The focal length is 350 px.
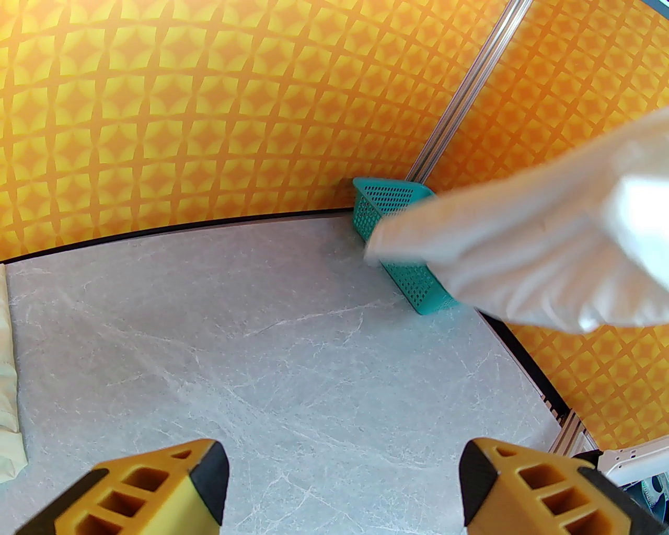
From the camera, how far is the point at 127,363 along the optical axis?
0.384 meters

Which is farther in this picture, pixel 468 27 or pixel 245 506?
pixel 468 27

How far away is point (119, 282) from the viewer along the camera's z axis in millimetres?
457

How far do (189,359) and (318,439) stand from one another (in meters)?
0.200

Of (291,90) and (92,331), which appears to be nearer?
(92,331)

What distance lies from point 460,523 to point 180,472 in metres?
0.498

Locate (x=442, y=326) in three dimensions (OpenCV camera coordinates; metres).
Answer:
(0.217, 0.099, 0.672)

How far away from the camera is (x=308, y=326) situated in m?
0.550

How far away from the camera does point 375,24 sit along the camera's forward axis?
0.483m

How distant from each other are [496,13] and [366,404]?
2.846ft

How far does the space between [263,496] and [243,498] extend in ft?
0.081

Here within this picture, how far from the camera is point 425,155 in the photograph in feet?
2.805

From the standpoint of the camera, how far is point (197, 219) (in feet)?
2.058

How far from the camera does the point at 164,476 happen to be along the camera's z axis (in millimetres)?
68

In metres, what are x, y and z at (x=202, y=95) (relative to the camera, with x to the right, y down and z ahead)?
(-0.197, -0.271, 0.441)

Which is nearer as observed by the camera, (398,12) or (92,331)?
(92,331)

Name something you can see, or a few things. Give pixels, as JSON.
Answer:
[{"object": "shirt", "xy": [522, 251]}]

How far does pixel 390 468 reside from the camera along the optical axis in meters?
0.424
